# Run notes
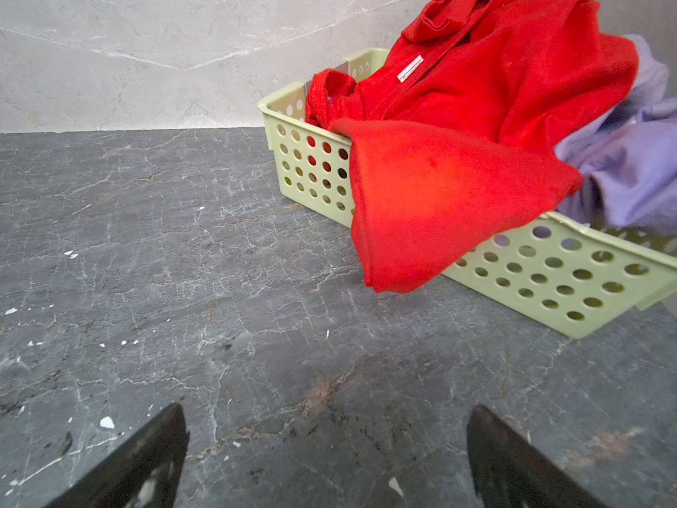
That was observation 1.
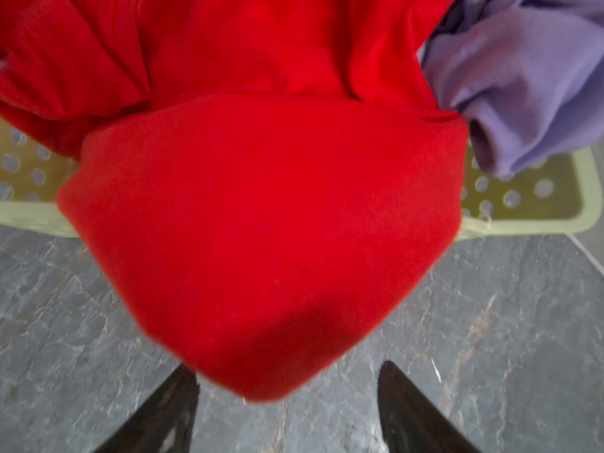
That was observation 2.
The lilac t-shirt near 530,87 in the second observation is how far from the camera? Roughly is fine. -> 10 cm.
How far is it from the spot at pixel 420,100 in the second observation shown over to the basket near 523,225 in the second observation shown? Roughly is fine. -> 7 cm.
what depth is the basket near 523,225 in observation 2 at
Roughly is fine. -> 11 cm.
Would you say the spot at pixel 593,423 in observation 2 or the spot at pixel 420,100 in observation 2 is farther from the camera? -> The spot at pixel 593,423 in observation 2.
